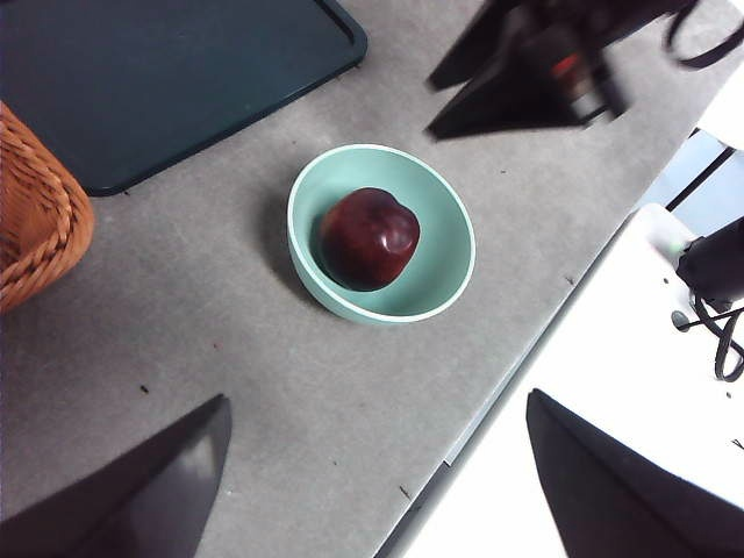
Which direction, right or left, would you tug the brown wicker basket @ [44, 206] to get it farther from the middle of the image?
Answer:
Left
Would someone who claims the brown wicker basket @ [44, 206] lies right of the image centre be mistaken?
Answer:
Yes
